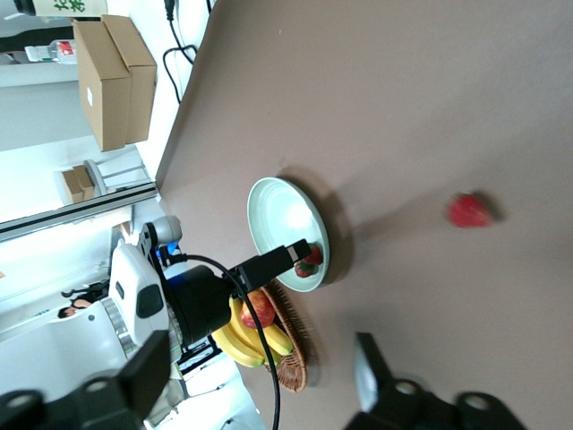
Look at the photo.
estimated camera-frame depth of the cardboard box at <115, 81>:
76 centimeters
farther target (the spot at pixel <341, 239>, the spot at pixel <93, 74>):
the spot at pixel <93, 74>
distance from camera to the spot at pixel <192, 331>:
34 centimeters
